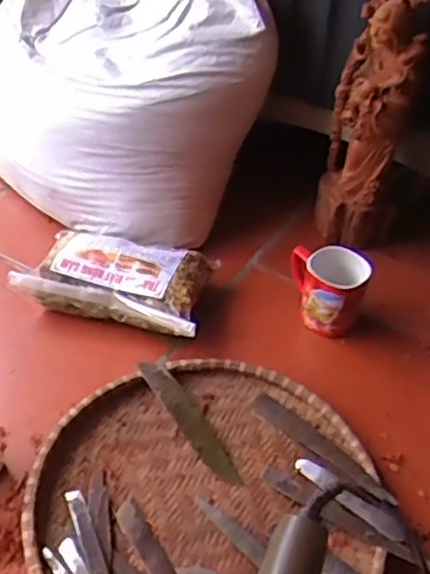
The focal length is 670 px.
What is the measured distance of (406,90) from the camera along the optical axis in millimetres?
812

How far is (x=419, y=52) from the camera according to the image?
0.776 meters

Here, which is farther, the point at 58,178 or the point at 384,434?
the point at 58,178

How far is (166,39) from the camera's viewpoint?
2.922ft

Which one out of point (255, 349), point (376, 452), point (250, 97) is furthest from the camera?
point (250, 97)

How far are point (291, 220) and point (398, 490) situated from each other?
412mm

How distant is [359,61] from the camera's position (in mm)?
835

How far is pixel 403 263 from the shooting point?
0.944 m

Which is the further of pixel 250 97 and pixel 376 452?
pixel 250 97

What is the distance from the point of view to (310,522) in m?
0.333

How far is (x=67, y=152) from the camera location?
0.892 metres

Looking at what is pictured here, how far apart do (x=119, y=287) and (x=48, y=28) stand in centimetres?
43.4

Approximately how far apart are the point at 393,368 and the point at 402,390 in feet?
0.108

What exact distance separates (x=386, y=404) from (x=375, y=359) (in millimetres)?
68

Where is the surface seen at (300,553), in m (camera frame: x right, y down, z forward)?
(0.041, 0.128, 0.325)

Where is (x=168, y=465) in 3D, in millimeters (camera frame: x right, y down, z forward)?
(-48, 185, 699)

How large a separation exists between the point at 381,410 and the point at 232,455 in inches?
7.14

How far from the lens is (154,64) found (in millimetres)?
884

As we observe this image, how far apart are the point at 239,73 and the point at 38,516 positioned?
58.3 cm

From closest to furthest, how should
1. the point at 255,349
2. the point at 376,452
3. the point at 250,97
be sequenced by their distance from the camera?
the point at 376,452
the point at 255,349
the point at 250,97

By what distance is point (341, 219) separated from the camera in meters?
0.934

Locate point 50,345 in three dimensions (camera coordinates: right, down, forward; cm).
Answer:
(-19.7, 7.0, 80.9)

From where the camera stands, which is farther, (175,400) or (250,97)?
(250,97)
